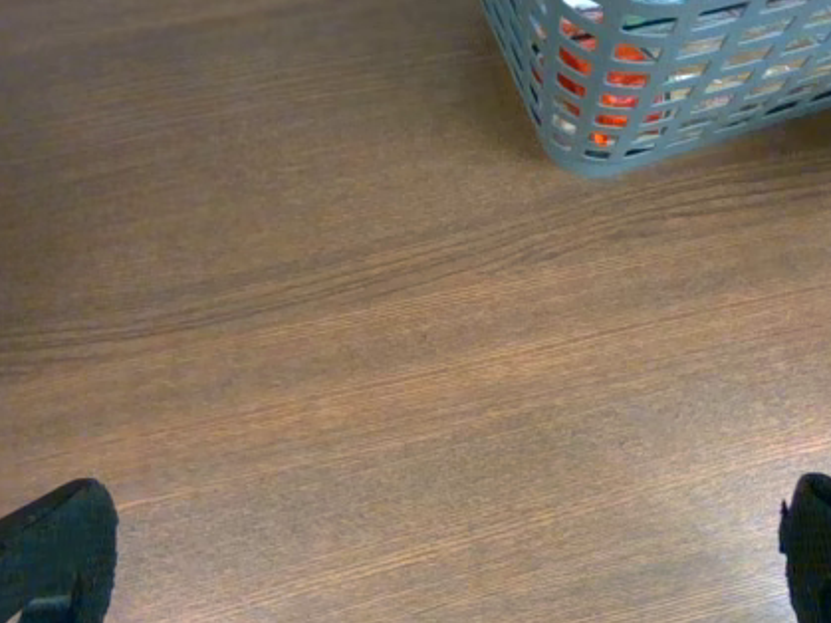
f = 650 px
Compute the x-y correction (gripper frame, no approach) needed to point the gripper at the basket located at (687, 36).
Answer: right by 4.3 inches, then up by 1.7 inches
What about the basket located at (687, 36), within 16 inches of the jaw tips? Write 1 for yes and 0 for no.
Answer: 1
